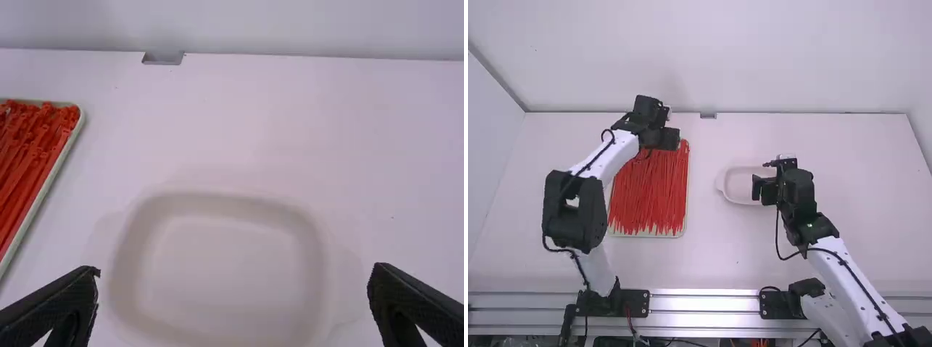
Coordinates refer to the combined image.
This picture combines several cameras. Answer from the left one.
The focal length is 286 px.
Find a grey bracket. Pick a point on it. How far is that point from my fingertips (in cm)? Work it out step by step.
Where the fingertips would meet: pixel (235, 280), depth ≈ 9.5 cm
Grey bracket: pixel (163, 59), depth ≈ 46.1 cm
Ahead = object depth - fingertip depth = 46.1 - 9.5 = 36.6 cm
Right of the fingertips ≈ -11.4 cm
Down from the fingertips ≈ -22.7 cm
Distance = sqrt(ahead^2 + right^2 + down^2) = sqrt(36.6^2 + (-11.4)^2 + (-22.7)^2) = 44.6 cm
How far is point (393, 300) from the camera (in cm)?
8.1
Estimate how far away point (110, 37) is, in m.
0.47
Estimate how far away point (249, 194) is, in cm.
27.6
